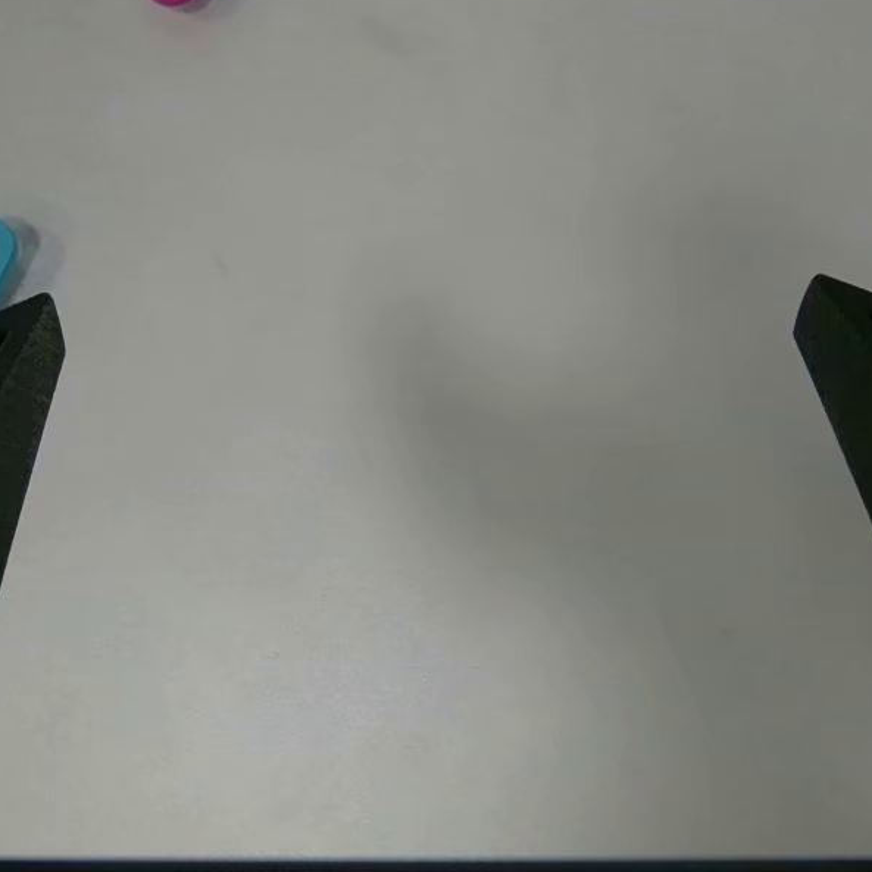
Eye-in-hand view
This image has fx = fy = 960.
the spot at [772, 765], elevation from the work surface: 0.0 in
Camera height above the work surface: 10.5 in
